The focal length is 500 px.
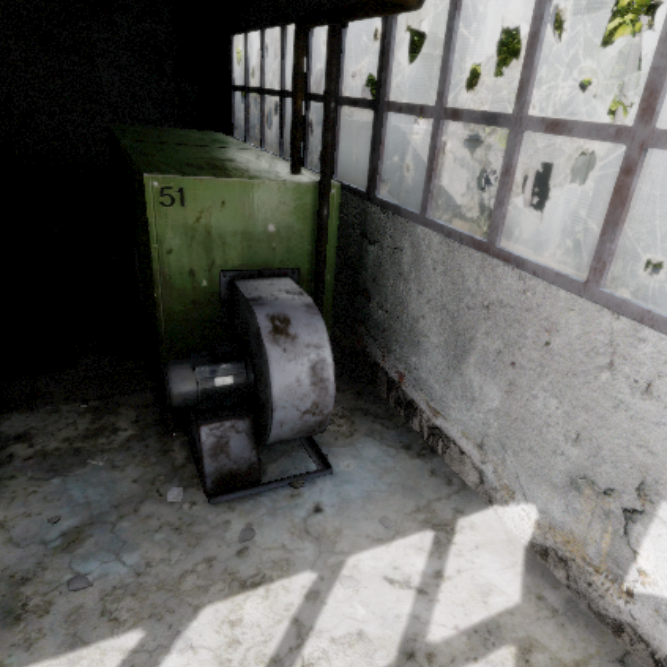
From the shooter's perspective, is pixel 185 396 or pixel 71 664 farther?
pixel 185 396

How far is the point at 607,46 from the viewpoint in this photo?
11.3 meters

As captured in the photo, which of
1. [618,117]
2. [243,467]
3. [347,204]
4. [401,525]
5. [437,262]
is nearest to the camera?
[401,525]

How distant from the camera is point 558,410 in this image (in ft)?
14.2

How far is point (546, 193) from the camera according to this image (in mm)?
20314

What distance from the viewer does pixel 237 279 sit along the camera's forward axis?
18.9 ft

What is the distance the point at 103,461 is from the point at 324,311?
2998 mm

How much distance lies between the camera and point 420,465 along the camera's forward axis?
19.6 feet

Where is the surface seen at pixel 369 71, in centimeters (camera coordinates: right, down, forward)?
(168, -1107, 2212)

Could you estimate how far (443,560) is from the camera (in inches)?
183

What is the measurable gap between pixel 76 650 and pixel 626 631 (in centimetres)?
432

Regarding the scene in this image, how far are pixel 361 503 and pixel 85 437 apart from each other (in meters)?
3.33

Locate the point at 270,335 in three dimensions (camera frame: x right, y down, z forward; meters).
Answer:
(-0.57, 0.03, 4.90)

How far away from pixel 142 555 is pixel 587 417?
13.4 ft

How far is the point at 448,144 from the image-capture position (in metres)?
17.5

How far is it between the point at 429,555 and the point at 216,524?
2102 mm

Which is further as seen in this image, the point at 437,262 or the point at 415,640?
the point at 437,262

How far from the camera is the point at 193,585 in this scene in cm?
435

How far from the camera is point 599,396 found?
390 cm

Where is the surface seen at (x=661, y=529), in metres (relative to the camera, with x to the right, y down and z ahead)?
(2.48, 1.48, 3.48)

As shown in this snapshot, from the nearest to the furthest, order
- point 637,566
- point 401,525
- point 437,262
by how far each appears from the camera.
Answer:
point 637,566
point 401,525
point 437,262

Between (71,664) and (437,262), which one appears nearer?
(71,664)

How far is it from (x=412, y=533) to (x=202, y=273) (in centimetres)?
351
